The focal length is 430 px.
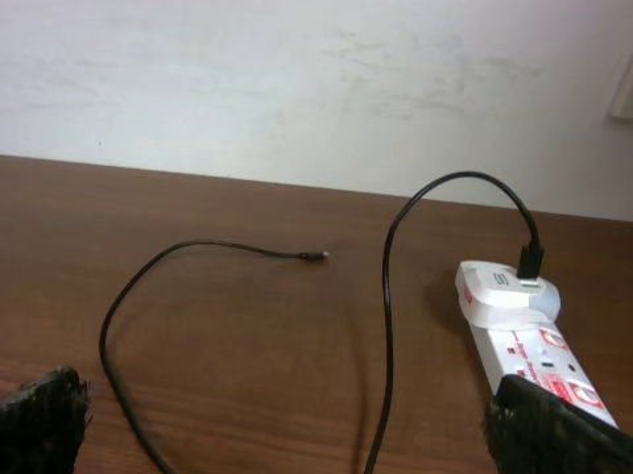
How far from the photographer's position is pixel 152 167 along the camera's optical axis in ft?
2.048

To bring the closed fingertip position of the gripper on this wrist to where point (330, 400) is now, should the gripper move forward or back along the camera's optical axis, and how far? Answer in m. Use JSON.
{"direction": "forward", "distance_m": 0.207}

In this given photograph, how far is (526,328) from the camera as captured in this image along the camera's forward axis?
34.6 centimetres

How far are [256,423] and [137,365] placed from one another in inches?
3.99

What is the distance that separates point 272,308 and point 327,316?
0.050 metres

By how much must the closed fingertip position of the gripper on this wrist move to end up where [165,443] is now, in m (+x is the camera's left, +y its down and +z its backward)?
(0.088, 0.094, -0.165)

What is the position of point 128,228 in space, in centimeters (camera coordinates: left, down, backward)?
(21.5, -1.0, -47.7)

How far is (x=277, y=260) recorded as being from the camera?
453mm

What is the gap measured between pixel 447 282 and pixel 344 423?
212 mm

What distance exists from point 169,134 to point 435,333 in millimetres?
446

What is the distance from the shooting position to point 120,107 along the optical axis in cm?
58.2

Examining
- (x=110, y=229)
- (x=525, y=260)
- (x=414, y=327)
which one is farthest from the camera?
(x=110, y=229)

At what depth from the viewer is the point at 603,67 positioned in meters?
0.526

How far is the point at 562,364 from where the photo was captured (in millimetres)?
321

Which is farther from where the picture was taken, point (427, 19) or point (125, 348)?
point (427, 19)

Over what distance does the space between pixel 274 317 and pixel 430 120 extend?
350 millimetres

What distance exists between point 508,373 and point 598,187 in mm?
416

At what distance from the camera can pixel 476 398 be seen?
1.048 ft

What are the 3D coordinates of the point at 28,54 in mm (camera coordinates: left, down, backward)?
(391, -248, -553)

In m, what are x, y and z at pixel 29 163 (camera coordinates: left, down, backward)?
(0.428, -0.109, -0.610)

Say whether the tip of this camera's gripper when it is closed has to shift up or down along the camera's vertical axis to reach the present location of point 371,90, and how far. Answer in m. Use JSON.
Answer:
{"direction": "up", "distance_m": 0.224}

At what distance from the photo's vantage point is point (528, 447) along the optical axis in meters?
0.085

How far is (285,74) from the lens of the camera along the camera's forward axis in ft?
1.806

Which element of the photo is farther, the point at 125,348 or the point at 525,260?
the point at 525,260

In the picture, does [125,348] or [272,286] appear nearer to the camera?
[125,348]

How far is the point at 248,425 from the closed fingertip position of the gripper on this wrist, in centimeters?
20.7

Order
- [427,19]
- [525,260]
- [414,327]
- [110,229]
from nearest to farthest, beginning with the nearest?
[525,260] → [414,327] → [110,229] → [427,19]
